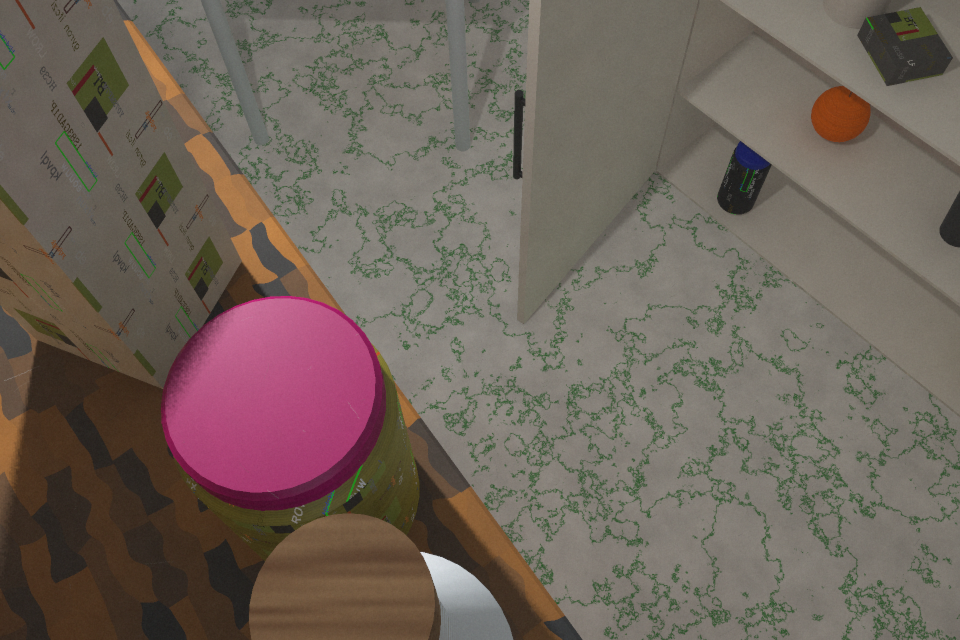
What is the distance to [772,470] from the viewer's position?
136.7 centimetres

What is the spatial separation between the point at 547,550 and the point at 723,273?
567 mm

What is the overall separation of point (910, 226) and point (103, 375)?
121.3cm

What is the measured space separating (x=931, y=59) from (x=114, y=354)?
1099 millimetres

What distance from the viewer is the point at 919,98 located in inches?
45.16

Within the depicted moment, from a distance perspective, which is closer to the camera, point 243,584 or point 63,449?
point 243,584

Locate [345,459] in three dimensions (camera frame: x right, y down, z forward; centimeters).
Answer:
(-4.1, 4.3, 27.3)

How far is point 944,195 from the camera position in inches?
52.44

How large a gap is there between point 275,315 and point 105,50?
0.107 metres

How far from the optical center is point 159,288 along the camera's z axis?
0.381m

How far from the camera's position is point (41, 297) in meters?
0.358

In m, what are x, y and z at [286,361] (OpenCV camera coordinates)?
(-0.062, 0.013, 0.288)

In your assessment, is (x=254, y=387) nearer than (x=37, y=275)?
Yes

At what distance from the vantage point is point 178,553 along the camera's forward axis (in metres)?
0.379

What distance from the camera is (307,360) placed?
28.8 cm

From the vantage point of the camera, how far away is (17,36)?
26.3 centimetres

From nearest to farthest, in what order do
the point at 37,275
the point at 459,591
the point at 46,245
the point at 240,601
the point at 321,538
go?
the point at 321,538 → the point at 459,591 → the point at 46,245 → the point at 37,275 → the point at 240,601
